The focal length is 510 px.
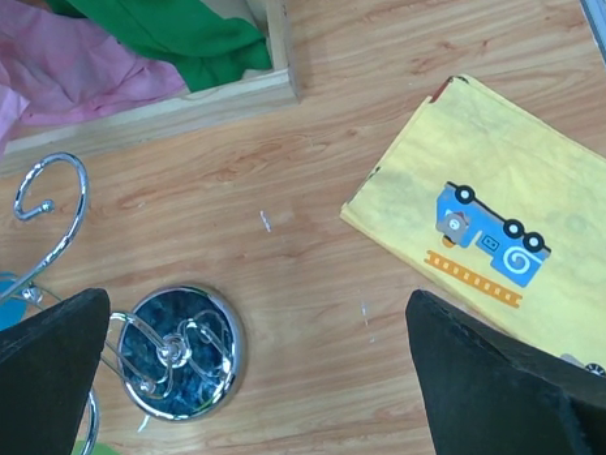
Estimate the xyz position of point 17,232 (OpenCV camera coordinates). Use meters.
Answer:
(-0.364, 0.007, 0.627)

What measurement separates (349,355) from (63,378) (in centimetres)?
41.7

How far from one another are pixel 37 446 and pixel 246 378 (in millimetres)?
435

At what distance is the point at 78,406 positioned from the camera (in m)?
0.126

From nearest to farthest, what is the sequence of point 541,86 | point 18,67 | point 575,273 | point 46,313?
point 46,313, point 575,273, point 18,67, point 541,86

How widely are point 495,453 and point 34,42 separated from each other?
0.661 m

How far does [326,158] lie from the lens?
1.854ft

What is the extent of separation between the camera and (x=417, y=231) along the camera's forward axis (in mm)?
507

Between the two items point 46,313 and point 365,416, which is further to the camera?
point 365,416

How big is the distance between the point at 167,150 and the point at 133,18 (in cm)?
19.1

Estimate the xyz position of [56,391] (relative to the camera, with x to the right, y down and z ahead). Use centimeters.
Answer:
(-5.7, 3.8, 11.3)

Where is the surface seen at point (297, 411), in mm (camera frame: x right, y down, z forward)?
(-5, 185, 506)

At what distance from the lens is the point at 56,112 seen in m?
0.543

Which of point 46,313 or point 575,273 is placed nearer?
point 46,313

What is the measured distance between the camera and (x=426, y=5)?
1.919 feet

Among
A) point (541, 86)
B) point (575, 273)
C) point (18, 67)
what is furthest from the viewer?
point (541, 86)

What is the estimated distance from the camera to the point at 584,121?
1.702 ft

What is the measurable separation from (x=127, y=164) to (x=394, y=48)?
0.344 meters

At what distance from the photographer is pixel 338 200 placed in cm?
55.1

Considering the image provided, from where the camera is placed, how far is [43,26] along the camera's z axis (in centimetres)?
59.1

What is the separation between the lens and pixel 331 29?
60.3 cm

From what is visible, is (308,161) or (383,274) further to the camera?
(308,161)

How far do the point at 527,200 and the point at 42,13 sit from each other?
1.910ft
